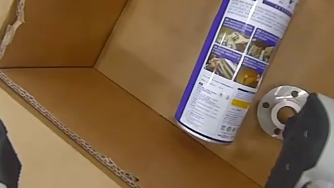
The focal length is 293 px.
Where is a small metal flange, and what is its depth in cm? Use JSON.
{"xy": [274, 103], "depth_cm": 29.9}
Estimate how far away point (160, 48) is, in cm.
34.8
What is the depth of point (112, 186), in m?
0.205
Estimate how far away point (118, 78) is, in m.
0.371
